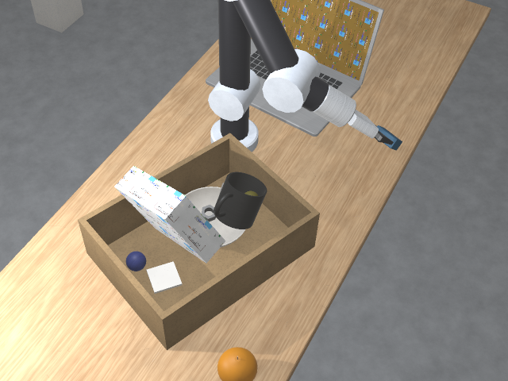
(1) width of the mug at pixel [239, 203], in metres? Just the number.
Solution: 0.09
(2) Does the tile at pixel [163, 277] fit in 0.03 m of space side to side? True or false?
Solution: false
